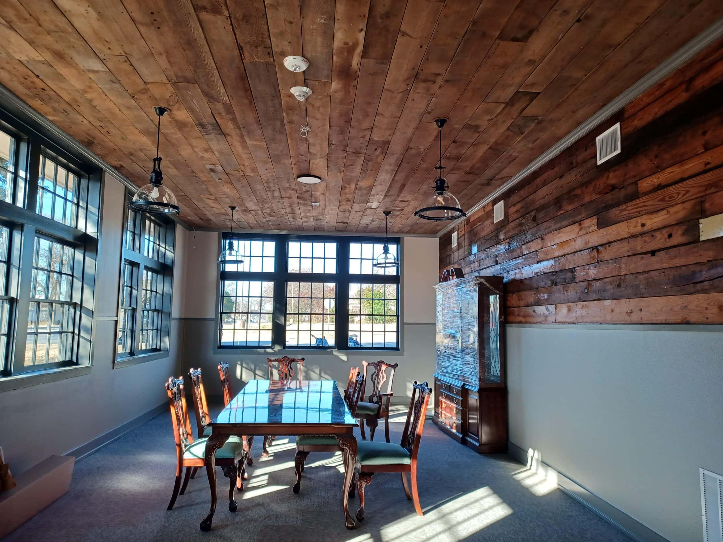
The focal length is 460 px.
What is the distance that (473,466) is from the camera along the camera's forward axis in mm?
4660

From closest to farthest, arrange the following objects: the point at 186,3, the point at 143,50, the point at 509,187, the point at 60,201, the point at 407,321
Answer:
1. the point at 186,3
2. the point at 143,50
3. the point at 60,201
4. the point at 509,187
5. the point at 407,321

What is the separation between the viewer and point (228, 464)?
342cm

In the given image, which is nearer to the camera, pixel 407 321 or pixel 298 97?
pixel 298 97

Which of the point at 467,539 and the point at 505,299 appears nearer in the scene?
the point at 467,539

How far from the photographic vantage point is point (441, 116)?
3619mm

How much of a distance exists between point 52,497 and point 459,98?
4.27 metres

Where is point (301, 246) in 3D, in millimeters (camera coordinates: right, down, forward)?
(-1097, -439, 8453)

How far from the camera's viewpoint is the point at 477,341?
17.3 ft

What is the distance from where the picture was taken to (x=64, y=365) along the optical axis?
4.57 meters

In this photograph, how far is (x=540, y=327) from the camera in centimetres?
447

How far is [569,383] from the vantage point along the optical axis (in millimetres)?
3984

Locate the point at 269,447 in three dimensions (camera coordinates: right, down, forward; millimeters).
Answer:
(-1049, 2007, 5285)

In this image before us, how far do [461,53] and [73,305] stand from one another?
4.38m

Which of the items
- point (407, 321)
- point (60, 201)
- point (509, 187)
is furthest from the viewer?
point (407, 321)

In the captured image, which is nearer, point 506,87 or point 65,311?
point 506,87

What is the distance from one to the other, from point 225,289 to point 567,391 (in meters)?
6.04

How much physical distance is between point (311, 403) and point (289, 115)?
7.85 feet

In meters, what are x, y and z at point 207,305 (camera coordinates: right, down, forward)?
(-2.71, 0.61, 8.16)

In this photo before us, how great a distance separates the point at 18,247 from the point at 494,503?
4406mm

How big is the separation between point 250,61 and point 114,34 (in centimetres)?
76

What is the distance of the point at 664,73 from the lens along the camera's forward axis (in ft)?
9.51

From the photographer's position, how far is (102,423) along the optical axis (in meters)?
5.14
